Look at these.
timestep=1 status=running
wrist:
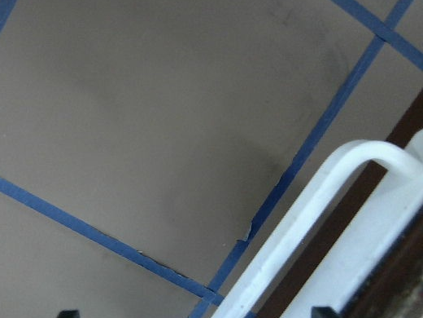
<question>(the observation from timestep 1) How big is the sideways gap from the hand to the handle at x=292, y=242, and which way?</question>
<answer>right by 4.1 centimeters</answer>
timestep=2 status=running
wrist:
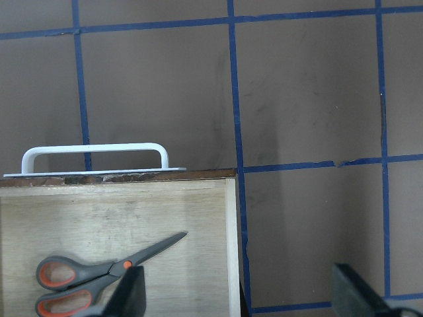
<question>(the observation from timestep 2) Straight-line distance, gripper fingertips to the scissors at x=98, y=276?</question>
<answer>approx. 28.0 centimeters</answer>
